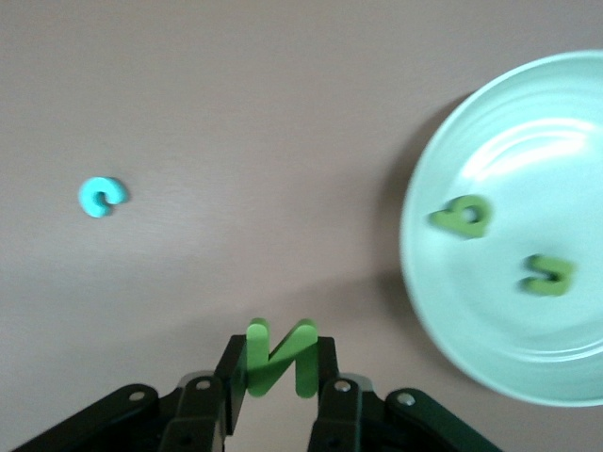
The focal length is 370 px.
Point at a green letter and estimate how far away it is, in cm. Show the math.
Location: (298, 347)
Endpoints: (247, 358), (317, 358)
Size in pixels = 317 - 247 = 70 px
True size ≈ 2.8 cm
Distance from the camera = focal length · true size / size in pixels = 370 · 2.8 / 70 = 14.8 cm
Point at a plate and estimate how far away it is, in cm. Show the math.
Location: (520, 146)
Endpoints: (501, 76), (501, 392)
Size in pixels = 392 - 76 = 316 px
True size ≈ 17.5 cm
Distance from the camera = focal length · true size / size in pixels = 370 · 17.5 / 316 = 20.5 cm
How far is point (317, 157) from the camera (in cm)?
22.7
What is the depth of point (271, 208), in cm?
23.0
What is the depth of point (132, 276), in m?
0.235
